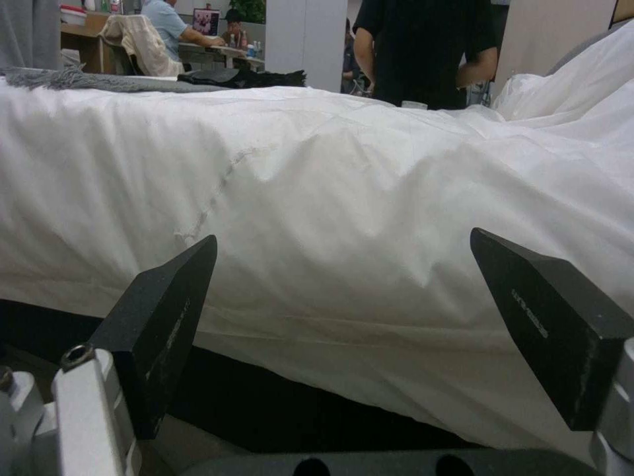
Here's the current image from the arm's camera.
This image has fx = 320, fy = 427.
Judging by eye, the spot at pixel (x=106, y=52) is 2568mm from the camera.
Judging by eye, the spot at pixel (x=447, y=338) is 249mm from the camera.
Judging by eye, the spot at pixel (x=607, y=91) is 550mm from the camera.
